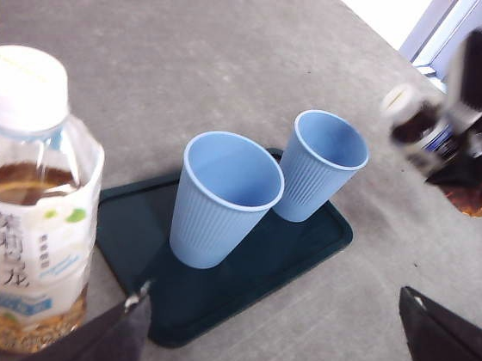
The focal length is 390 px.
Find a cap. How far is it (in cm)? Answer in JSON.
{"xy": [31, 90], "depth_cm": 14.2}
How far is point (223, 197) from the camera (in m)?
0.370
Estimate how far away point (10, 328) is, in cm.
23.9
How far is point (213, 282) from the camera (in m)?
0.365
